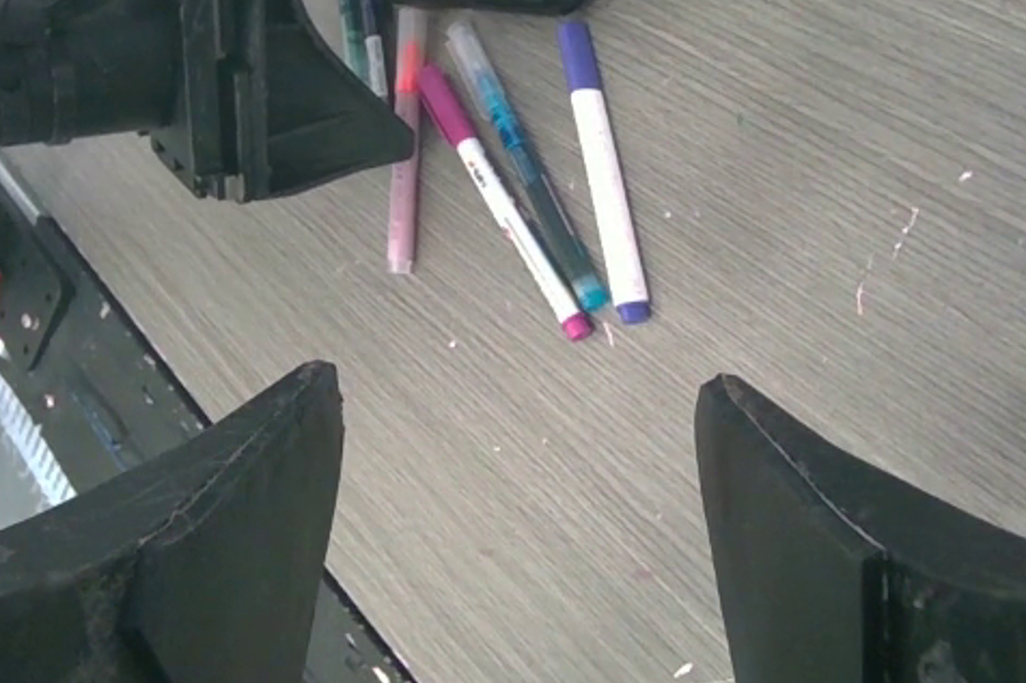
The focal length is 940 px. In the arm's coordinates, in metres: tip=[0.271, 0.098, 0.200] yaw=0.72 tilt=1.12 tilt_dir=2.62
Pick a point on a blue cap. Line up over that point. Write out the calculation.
Blue cap: at (574, 33)
Spot straight below the gripper: (836, 406)
Error right in the image ≈ -0.092 m
Error up in the image ≈ 0.146 m
Image right, in the arm's axes = (cos(yaw), sin(yaw)) = (cos(0.72), sin(0.72)) = (0.752, 0.659)
Image up, in the arm's axes = (-sin(yaw), cos(yaw)) = (-0.659, 0.752)
Move = error right × image right + error up × image up = -0.092 × (0.752, 0.659) + 0.146 × (-0.659, 0.752) = (-0.165, 0.049) m
Goal = tip + move = (0.271, 0.098) + (-0.165, 0.049) = (0.106, 0.147) m
Distance to move = √((-0.165)² + 0.049²) = 0.172 m
Lined up before moving (within 0.02 m)? 0.172 ≥ 0.02, so no
